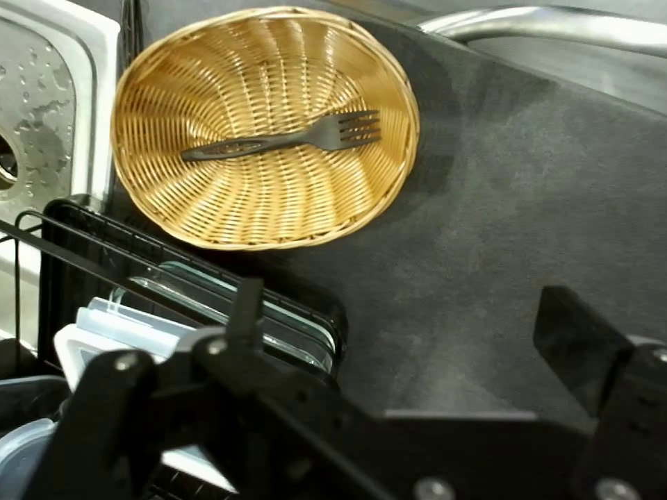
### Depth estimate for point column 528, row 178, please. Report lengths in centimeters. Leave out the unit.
35.5

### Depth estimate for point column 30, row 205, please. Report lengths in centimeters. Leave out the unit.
66.1

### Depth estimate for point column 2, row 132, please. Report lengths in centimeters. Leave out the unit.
62.7

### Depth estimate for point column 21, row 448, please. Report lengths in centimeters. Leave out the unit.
41.1

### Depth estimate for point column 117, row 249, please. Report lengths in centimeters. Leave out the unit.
40.5

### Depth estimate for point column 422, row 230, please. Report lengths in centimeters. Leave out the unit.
39.1

